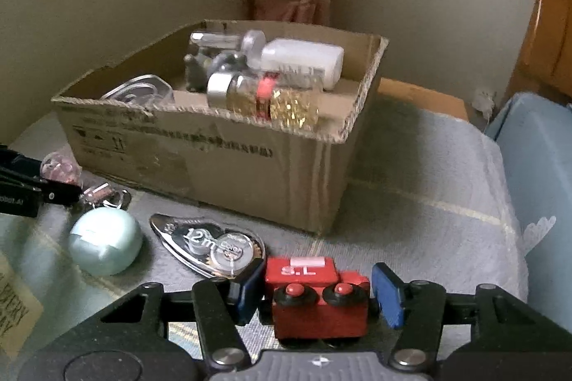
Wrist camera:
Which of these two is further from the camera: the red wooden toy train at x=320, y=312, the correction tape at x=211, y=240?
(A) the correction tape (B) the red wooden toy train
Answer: A
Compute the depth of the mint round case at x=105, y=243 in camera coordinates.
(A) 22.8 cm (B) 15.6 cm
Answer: B
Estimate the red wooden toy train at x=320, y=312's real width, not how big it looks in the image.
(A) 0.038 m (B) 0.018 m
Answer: A
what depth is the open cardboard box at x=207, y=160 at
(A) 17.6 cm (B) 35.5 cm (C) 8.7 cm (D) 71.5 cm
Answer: A
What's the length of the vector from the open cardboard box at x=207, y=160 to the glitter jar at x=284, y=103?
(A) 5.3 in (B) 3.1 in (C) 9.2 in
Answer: B
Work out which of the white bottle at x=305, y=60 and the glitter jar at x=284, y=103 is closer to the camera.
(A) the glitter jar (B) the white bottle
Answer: A
